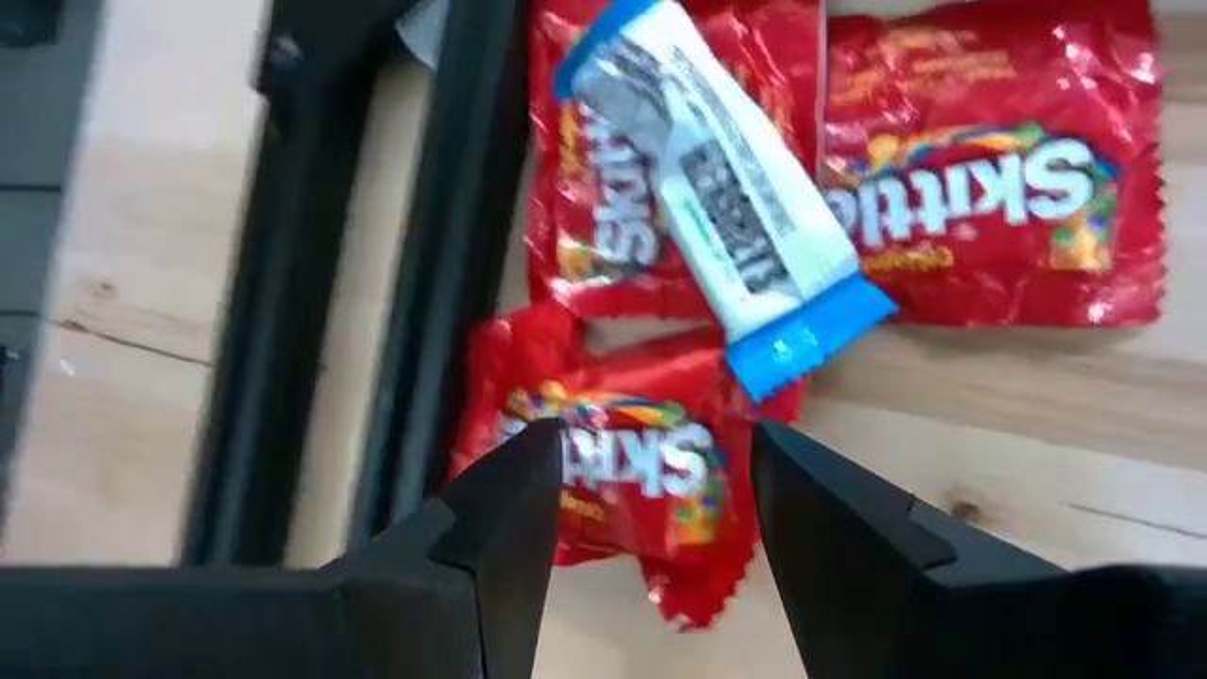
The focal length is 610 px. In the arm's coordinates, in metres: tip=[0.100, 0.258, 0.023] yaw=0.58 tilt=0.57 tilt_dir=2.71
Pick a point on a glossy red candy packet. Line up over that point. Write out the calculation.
Glossy red candy packet: pixel (651, 404)
Where the gripper would land: (684, 447)
Error right in the picture ≈ -0.007 m
Error up in the picture ≈ 0.009 m
Picture right, in the arm's axes = (cos(yaw), sin(yaw)) = (cos(0.58), sin(0.58)) = (0.836, 0.548)
Picture up, in the arm's axes = (-sin(yaw), cos(yaw)) = (-0.548, 0.836)
Move = error right × picture right + error up × picture up = -0.007 × (0.836, 0.548) + 0.009 × (-0.548, 0.836) = (-0.011, 0.004) m
Goal = tip + move = (0.100, 0.258) + (-0.011, 0.004) = (0.089, 0.262) m
Distance to move = √((-0.011)² + 0.004²) = 0.012 m
Already lined up (within 0.02 m)? 0.012 < 0.02, so yes
